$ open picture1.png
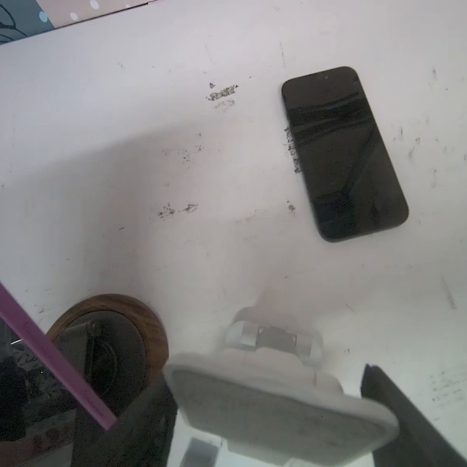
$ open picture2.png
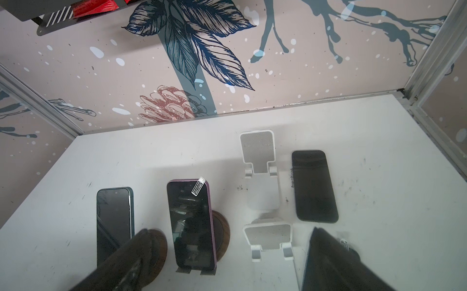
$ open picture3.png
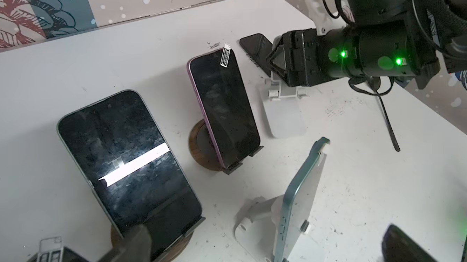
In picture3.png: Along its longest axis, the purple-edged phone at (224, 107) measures 14.4 cm.
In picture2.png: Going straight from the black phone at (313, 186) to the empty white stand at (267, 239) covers 15.7 cm.
